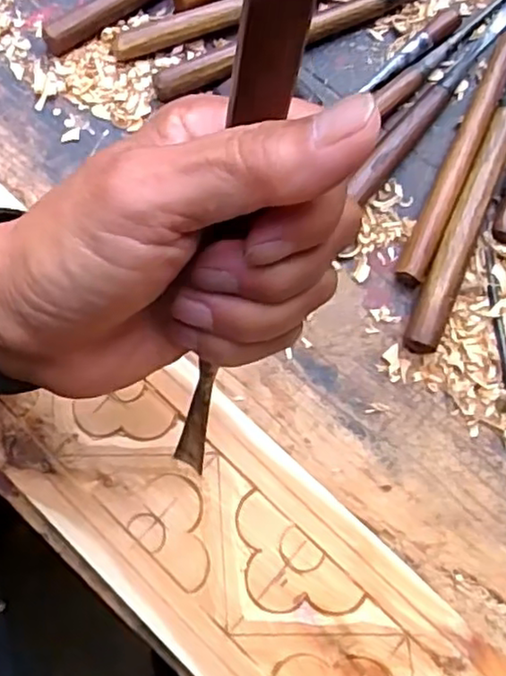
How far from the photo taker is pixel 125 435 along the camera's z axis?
0.32 m

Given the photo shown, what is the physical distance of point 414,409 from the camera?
1.160 ft

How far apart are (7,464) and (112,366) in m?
0.13

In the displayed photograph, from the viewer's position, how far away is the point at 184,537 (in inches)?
12.23

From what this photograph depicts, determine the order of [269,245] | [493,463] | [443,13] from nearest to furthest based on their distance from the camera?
1. [269,245]
2. [493,463]
3. [443,13]

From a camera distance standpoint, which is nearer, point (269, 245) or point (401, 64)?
point (269, 245)

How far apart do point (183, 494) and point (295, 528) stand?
0.05 meters

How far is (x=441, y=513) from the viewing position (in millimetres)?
346

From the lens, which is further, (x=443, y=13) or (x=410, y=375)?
(x=443, y=13)

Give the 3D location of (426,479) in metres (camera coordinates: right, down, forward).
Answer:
(0.088, 0.071, 0.348)

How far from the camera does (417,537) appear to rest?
0.34 metres

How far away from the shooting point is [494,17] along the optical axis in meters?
0.40

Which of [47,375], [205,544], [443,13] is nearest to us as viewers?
[47,375]

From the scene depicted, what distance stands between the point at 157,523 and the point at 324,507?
0.08 metres

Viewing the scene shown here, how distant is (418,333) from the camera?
0.35 meters

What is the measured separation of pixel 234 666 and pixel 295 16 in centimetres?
26.8

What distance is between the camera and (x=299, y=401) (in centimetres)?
35.2

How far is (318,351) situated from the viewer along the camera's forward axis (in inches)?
14.06

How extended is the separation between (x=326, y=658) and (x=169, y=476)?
0.10 m

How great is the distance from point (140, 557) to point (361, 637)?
0.10m

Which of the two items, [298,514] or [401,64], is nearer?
[298,514]

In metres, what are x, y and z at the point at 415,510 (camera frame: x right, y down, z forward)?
(0.082, 0.086, 0.345)

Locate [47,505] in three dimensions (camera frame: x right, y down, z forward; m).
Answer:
(-0.097, 0.078, 0.315)
